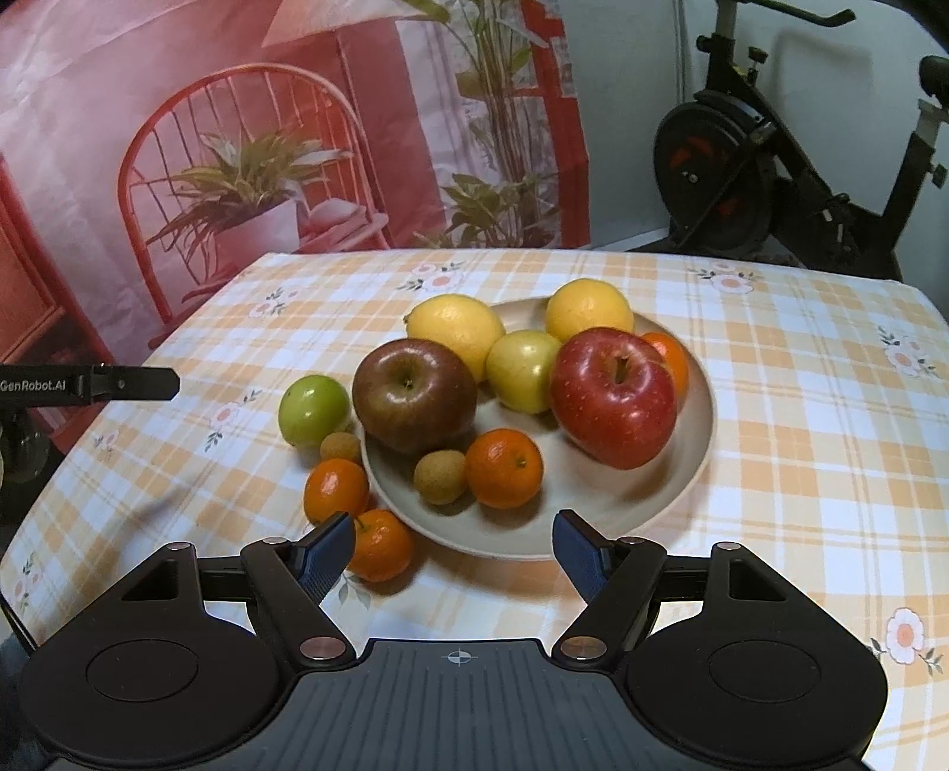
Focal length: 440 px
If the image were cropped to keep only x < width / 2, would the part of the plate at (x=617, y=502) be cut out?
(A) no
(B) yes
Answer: (B)
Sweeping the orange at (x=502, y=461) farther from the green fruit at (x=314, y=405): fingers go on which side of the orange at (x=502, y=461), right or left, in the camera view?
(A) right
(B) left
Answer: (B)
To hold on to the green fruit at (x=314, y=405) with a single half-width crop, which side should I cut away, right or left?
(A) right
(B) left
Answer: (A)
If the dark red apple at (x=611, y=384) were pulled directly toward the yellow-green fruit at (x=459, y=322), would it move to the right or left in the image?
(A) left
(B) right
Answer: (A)
